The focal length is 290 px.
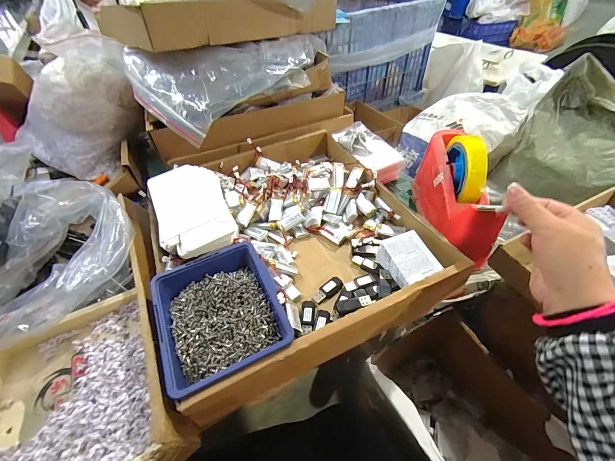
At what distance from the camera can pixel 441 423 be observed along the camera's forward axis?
0.785m

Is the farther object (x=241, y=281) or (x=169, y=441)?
(x=241, y=281)

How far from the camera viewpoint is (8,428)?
0.281m

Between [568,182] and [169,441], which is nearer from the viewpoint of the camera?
[169,441]

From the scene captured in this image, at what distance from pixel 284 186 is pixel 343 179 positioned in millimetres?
101

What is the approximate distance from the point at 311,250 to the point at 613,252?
548 millimetres

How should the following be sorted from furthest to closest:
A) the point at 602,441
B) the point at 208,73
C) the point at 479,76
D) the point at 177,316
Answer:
the point at 479,76 → the point at 208,73 → the point at 177,316 → the point at 602,441

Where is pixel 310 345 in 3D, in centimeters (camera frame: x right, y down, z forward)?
(0.3, 11.2, 27.8)

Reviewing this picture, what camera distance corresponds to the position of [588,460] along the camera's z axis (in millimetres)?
208

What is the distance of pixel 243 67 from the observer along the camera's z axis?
1.562 feet

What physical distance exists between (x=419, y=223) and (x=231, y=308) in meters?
0.267

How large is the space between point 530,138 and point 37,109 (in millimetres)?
1347

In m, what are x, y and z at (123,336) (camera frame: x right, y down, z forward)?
(-0.218, 0.126, 0.339)

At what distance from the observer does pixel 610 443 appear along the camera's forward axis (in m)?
0.196

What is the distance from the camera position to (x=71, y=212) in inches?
16.32

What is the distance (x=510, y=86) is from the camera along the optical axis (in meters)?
1.227

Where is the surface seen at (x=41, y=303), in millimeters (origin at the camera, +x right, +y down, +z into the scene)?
(-298, 82, 320)

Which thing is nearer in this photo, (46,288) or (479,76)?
(46,288)

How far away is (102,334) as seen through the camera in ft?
1.126

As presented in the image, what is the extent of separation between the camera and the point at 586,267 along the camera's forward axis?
22.9 cm

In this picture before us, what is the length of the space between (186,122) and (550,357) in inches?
19.51

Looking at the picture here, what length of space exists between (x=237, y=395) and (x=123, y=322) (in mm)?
181

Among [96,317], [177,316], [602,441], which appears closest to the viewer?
[602,441]
